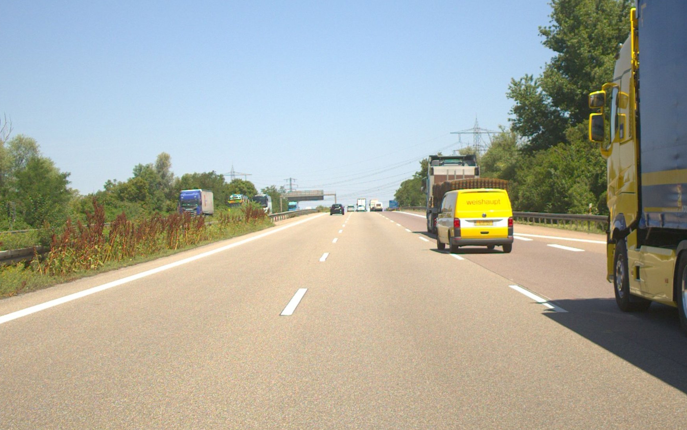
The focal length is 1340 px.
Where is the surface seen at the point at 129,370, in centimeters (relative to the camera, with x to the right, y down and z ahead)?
(-196, 141, 1230)

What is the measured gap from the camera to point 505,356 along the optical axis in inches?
514

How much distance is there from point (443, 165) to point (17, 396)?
5660 centimetres

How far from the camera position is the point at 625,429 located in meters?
8.73

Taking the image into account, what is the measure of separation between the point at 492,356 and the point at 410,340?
167 cm

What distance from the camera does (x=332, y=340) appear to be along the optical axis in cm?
1469

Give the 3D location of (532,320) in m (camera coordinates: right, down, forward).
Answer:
(2.36, 1.31, 16.80)

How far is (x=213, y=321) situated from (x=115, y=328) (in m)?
1.33

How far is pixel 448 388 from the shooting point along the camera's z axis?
1086 cm

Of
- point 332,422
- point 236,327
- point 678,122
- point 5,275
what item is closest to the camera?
point 332,422

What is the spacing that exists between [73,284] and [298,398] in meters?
16.1

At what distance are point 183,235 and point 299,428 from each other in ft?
128

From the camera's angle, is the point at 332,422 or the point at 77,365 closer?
the point at 332,422

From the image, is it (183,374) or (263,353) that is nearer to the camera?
(183,374)

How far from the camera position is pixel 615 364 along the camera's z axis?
12095 mm

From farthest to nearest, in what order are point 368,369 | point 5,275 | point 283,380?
point 5,275 > point 368,369 > point 283,380

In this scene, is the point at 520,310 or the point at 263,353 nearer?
the point at 263,353

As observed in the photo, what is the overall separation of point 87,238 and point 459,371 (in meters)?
21.6

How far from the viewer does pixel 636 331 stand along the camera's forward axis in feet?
49.8

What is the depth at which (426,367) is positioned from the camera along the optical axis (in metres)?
12.2

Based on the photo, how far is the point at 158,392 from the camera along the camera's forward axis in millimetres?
10750

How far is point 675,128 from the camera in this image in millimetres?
15284

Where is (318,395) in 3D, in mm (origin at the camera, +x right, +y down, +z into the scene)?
(-198, 1401, 10492)
